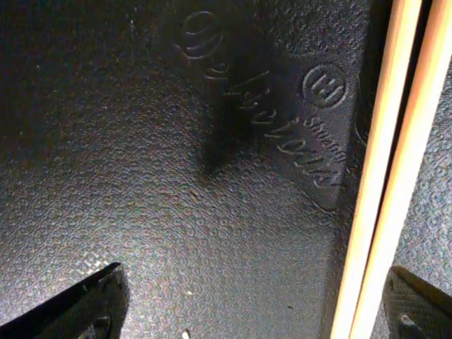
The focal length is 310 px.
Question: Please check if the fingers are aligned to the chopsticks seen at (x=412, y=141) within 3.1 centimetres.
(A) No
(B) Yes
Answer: A

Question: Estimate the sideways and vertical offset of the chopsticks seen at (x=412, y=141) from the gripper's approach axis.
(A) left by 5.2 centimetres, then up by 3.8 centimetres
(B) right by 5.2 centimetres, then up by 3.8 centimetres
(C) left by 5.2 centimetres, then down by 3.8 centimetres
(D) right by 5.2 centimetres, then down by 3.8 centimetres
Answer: B

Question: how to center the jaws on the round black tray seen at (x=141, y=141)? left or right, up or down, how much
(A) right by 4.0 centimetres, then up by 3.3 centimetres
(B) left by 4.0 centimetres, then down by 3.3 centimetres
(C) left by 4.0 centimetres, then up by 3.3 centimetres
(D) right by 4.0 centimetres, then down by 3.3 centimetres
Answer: C

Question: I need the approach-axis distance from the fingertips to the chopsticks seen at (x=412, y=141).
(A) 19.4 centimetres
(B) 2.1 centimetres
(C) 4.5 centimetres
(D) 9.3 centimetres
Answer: B

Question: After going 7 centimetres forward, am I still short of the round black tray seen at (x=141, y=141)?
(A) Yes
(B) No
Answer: B

